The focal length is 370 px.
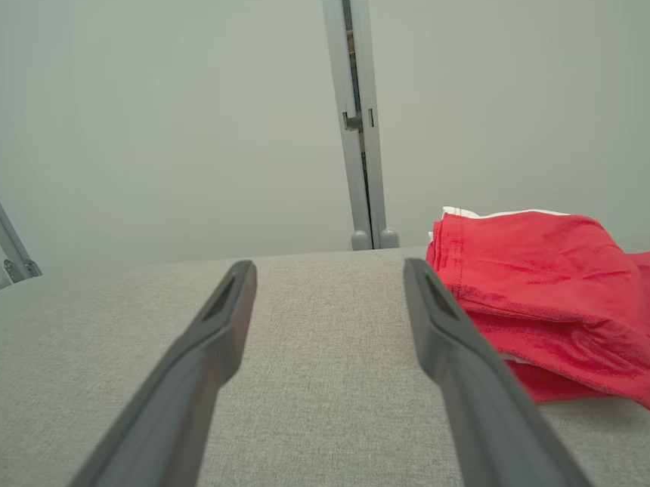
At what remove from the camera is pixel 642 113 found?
0.663 m

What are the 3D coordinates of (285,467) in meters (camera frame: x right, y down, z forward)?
(-0.025, 0.144, 0.240)

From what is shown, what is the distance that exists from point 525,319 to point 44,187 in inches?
44.18

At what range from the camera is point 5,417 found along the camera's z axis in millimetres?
315

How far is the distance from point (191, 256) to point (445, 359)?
0.961 m

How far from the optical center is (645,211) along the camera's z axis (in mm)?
738

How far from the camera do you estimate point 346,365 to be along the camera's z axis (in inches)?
12.10

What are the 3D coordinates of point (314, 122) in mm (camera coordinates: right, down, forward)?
(-22, -249, 770)

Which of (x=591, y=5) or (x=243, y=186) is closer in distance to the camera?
(x=591, y=5)

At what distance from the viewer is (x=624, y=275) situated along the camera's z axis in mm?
269

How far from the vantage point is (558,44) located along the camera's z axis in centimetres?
63.6

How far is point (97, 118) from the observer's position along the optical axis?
2.741ft

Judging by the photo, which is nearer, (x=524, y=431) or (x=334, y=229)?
(x=524, y=431)

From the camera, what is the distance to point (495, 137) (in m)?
0.721

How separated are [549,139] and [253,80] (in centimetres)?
58.5

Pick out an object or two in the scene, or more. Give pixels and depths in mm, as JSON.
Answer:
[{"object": "garment", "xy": [559, 303], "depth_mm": 241}]

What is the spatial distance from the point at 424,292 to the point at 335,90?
2.347 feet

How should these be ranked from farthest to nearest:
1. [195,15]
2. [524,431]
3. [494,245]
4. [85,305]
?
1. [195,15]
2. [85,305]
3. [494,245]
4. [524,431]
